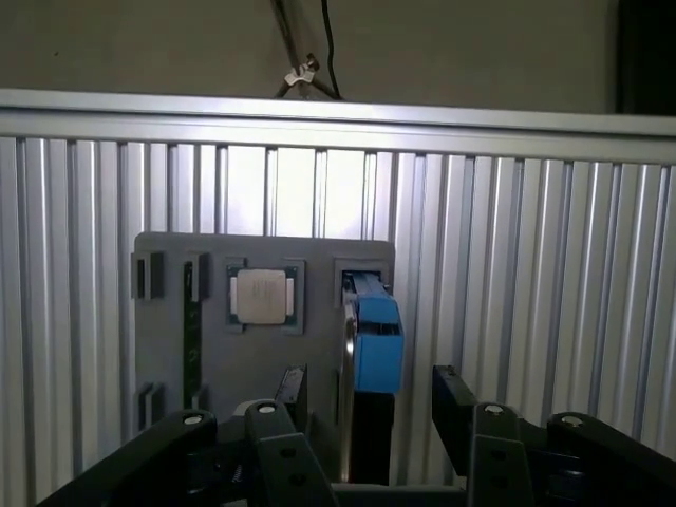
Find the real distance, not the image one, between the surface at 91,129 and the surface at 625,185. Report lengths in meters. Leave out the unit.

0.432

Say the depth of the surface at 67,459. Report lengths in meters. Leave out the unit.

0.352

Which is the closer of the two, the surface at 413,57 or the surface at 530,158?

surface at 530,158

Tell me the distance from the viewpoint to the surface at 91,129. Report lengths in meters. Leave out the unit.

0.327

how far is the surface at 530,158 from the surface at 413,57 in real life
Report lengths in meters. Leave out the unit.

0.886

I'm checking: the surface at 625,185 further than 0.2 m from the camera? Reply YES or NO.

YES

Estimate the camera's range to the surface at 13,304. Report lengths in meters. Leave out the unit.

0.341

